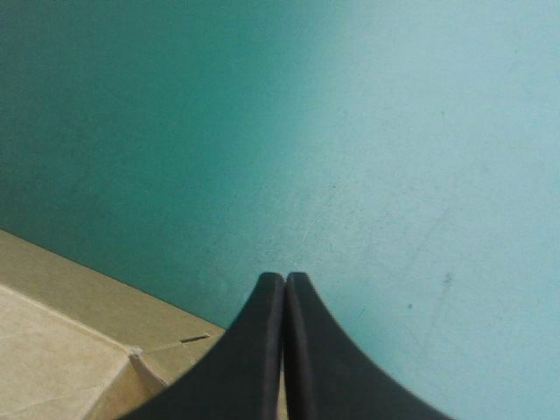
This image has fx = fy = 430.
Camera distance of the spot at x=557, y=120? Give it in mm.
373
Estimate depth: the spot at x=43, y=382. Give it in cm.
24.3
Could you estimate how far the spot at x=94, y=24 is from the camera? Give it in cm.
45.7
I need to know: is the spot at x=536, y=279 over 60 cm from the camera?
No.
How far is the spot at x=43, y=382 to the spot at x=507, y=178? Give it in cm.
36.5
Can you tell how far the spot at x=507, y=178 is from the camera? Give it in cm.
36.6
